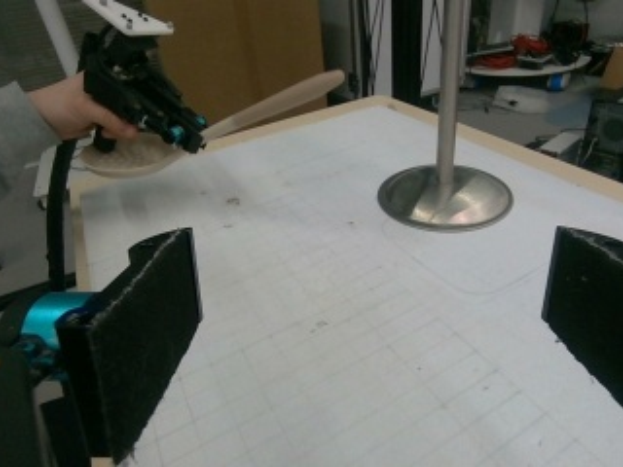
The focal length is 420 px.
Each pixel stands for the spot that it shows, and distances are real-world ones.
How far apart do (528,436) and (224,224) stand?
0.352m

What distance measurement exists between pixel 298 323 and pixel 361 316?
0.050m

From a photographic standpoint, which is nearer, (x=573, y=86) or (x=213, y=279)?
(x=213, y=279)

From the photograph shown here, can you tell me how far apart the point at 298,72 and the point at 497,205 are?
187.6 centimetres

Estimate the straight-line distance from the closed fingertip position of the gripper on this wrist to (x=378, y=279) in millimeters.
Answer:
265

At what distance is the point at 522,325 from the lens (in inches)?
12.11

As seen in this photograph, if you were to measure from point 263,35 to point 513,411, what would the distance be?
2027 mm

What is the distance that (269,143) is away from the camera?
0.669m

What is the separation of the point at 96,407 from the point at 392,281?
1.057 ft

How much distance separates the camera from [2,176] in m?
0.426

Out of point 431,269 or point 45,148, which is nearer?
point 431,269

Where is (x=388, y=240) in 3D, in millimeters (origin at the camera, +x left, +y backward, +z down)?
(-76, -417, 7)

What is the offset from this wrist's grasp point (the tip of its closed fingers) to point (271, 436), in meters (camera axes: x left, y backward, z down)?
(0.037, -0.151, 0.120)

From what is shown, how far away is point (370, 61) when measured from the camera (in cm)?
159.1

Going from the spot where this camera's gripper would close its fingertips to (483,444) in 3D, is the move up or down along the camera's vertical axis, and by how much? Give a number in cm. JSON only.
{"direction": "down", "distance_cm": 11.6}

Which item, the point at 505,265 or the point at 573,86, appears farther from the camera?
the point at 573,86

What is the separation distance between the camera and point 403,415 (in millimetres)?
263

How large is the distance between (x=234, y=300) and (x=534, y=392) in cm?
24.0

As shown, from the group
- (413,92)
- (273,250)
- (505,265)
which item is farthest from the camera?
(413,92)

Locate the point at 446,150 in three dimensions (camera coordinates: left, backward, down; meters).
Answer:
(-0.144, -0.443, -0.088)

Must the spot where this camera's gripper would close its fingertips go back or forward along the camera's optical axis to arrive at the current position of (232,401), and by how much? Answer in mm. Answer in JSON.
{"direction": "forward", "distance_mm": 176}

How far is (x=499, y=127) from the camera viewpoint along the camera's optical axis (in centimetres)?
243.0

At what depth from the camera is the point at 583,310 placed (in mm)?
80

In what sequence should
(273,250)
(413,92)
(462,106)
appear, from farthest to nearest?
(462,106) → (413,92) → (273,250)

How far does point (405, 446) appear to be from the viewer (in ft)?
0.807

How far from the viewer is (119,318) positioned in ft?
0.216

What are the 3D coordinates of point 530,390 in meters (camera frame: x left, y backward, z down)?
(-0.141, -0.265, 0.100)
